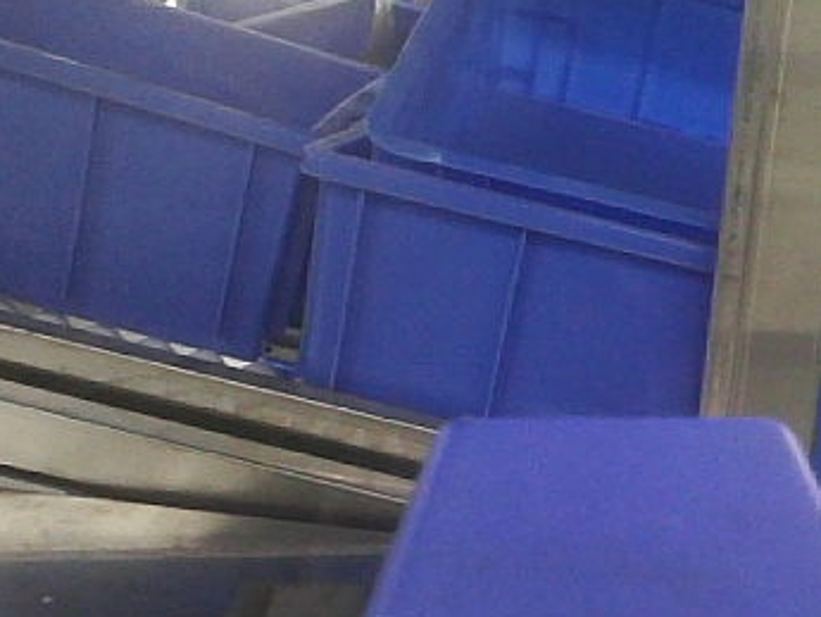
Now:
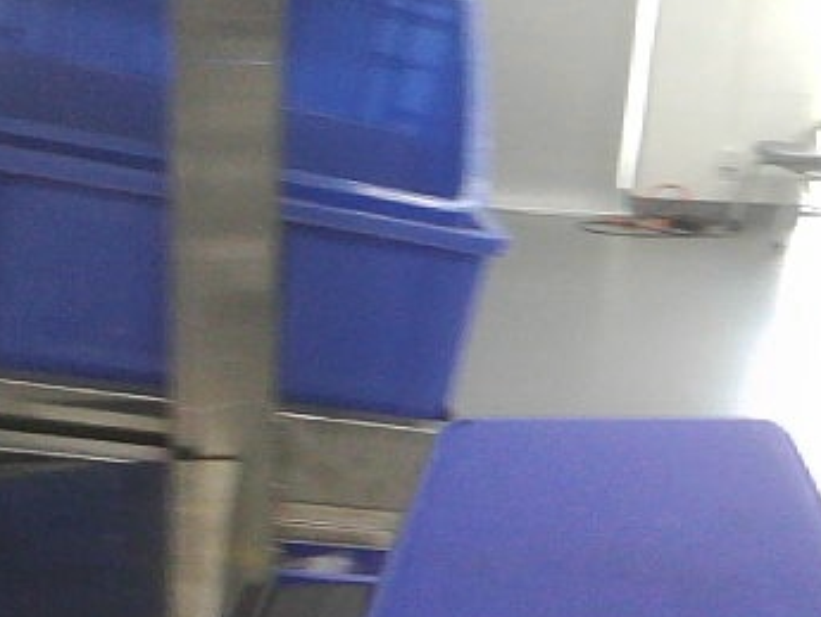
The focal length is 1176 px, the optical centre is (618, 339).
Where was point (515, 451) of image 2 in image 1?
moved
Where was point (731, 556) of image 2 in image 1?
moved
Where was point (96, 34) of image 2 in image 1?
[607, 79]
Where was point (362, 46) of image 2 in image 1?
out of view
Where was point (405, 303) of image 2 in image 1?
out of view
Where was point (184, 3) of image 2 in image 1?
[761, 53]
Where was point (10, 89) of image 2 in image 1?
[520, 134]
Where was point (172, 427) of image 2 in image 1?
hidden
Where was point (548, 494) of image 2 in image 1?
moved
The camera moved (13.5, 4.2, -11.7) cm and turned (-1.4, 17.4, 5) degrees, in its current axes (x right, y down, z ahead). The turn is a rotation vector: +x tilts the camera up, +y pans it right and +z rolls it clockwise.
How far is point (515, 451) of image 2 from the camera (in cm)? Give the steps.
Same point in image 1: it moved, so can't triangulate
Depth ≈ 11.8 cm
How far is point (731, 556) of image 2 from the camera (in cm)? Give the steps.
Same point in image 1: it moved, so can't triangulate
Depth ≈ 9.8 cm
